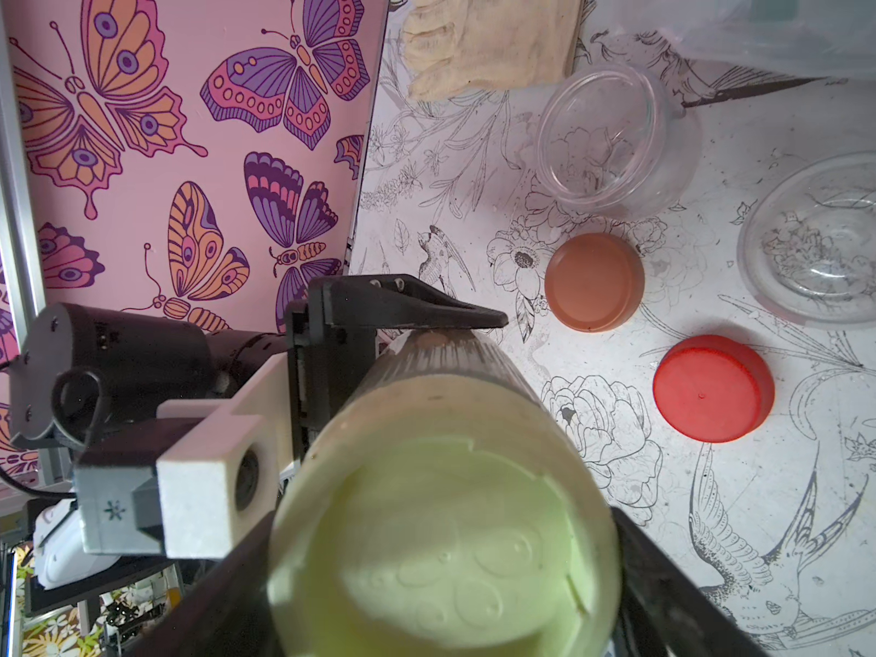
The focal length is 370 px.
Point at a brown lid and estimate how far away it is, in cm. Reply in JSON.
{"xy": [593, 282], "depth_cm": 32.2}
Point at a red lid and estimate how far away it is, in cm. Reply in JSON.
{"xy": [712, 385], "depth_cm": 25.7}
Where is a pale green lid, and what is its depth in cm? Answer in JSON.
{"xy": [438, 545], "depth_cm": 8.0}
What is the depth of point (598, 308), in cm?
32.1
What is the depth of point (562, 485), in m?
0.073
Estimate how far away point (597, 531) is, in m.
0.075
